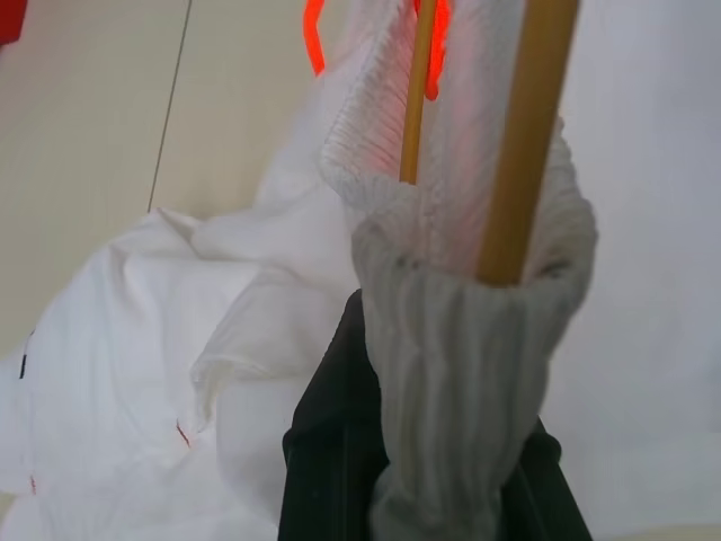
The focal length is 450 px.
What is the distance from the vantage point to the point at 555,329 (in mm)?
66

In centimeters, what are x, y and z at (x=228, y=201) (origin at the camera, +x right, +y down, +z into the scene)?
(-7.4, -3.9, 25.0)

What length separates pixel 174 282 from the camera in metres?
0.193

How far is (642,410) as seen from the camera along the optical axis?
15.7cm

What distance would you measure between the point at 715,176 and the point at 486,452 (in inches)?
6.49

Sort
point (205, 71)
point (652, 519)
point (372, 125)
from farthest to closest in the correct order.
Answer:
point (205, 71) > point (652, 519) > point (372, 125)

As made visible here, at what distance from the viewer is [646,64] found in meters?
0.177

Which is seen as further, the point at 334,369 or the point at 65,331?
the point at 65,331

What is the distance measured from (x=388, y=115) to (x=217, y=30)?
24.1 centimetres

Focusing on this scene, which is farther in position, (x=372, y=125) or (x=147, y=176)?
(x=147, y=176)

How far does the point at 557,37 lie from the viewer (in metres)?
0.062

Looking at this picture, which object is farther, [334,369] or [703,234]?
[703,234]

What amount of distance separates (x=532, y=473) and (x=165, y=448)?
0.168 meters

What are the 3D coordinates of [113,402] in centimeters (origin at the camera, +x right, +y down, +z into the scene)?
(-11.5, 6.1, 20.6)

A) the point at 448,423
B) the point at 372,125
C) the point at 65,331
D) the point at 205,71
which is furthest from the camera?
the point at 205,71

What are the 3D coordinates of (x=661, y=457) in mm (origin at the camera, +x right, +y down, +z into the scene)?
(105, 65, 153)

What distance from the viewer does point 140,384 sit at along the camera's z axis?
7.68 inches

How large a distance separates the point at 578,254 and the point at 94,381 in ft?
0.723

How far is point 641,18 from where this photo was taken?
0.594 ft

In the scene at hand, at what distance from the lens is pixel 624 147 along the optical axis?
175 mm

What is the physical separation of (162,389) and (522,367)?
0.546ft

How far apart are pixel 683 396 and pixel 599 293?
0.044 metres

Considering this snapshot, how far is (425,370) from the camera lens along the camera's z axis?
62mm
